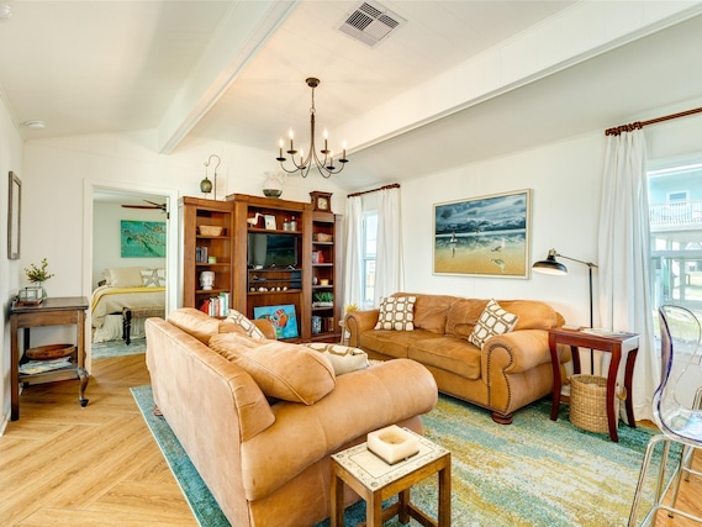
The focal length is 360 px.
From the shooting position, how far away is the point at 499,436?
2516 millimetres

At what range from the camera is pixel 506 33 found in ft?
7.71

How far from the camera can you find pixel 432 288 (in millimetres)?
4528

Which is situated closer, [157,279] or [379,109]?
[379,109]

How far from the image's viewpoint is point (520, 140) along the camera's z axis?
3.44 meters

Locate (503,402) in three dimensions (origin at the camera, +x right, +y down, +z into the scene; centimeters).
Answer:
(115, 104, 268)

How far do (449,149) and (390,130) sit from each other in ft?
2.85

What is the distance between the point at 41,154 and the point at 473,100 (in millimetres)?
4071

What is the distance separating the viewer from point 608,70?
245 cm

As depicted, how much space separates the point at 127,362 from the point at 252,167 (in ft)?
9.35

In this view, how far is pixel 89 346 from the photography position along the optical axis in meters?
3.99

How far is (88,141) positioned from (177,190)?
0.93 meters

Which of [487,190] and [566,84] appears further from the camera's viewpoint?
[487,190]

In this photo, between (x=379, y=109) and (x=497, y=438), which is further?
(x=379, y=109)

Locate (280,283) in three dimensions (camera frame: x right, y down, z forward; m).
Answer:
(-0.95, 0.27, 5.03)

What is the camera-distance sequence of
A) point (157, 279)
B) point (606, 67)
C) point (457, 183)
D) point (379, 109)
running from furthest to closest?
point (157, 279), point (457, 183), point (379, 109), point (606, 67)

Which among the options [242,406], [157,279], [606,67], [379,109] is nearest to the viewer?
[242,406]

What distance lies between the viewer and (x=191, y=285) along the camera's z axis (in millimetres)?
4206

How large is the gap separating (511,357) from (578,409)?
62 cm

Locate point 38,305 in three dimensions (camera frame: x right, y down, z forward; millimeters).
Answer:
(-2592, 349, 3159)

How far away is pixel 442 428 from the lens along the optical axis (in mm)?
2642

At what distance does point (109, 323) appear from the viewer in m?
5.59

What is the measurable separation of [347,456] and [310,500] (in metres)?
0.33
